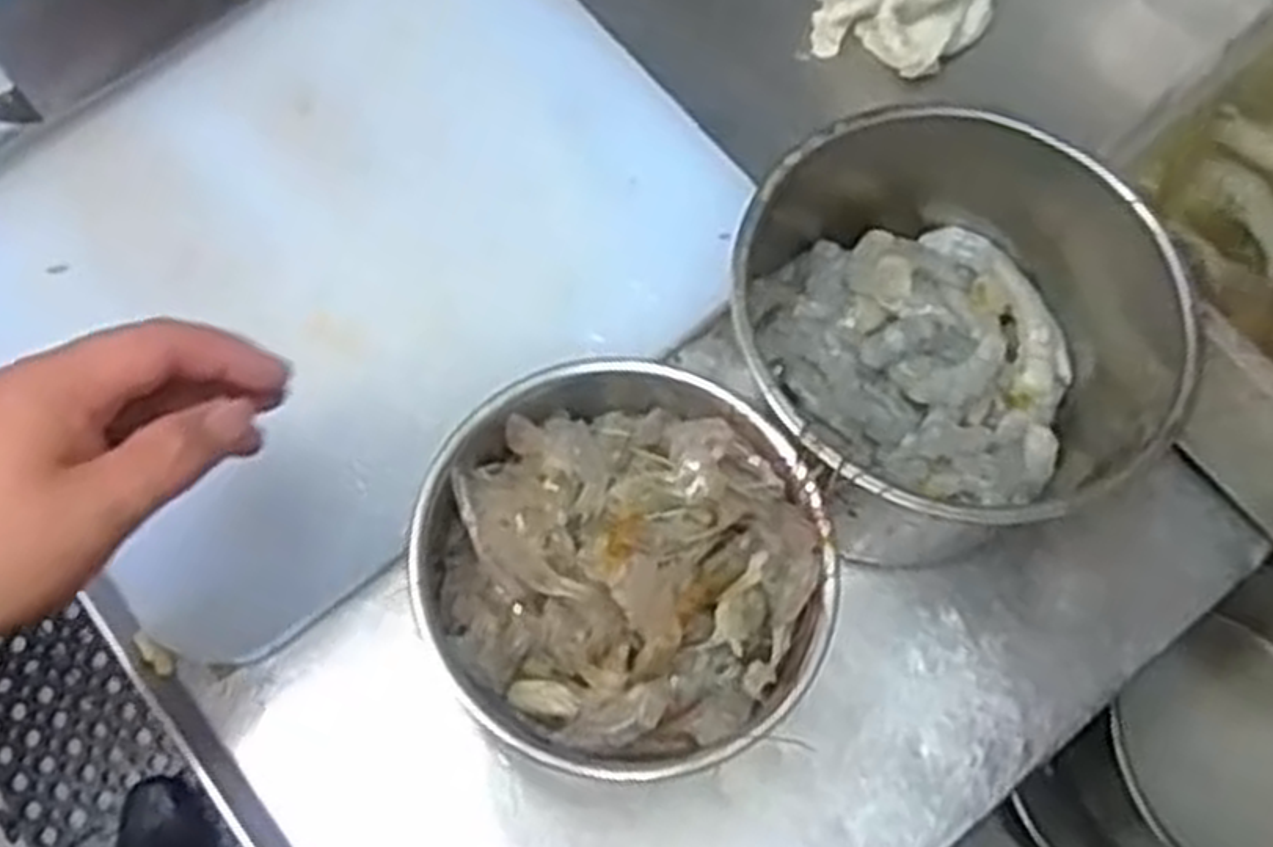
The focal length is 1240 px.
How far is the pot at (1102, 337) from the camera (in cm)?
53.2
